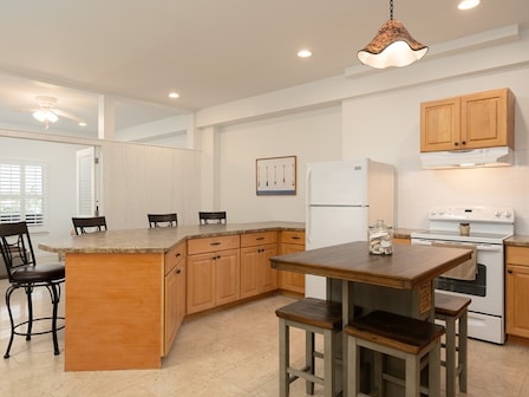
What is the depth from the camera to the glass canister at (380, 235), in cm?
216.2
